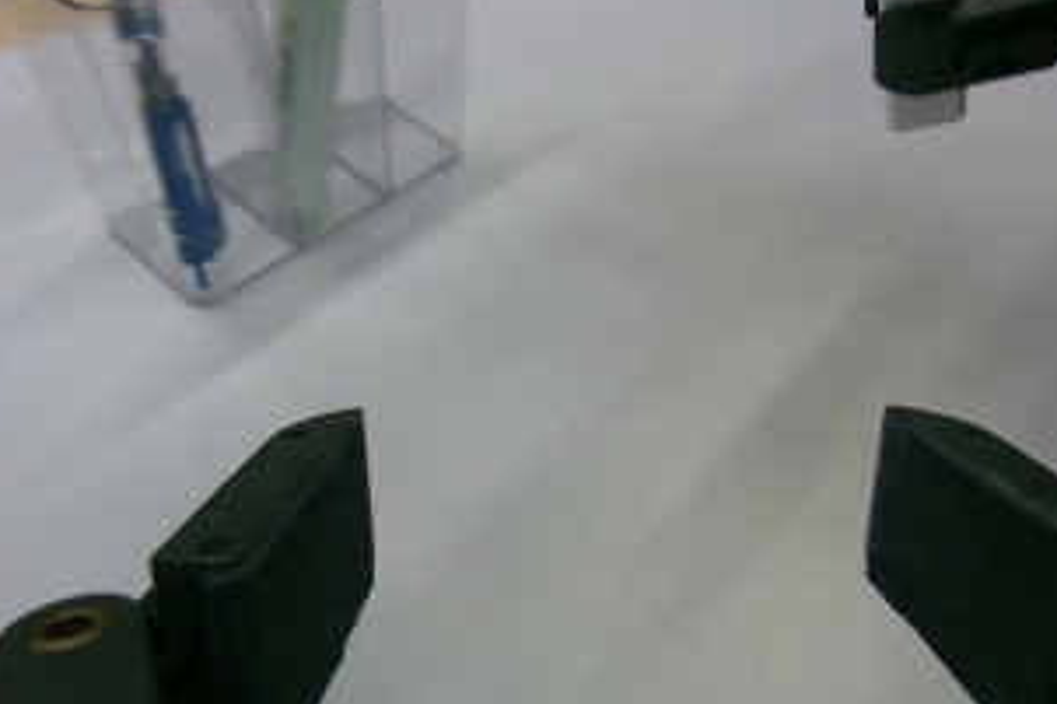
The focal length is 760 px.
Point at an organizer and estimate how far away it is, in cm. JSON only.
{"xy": [257, 110], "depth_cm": 21.9}
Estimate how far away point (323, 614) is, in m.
0.082
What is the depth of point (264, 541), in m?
0.070
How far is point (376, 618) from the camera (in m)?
0.200
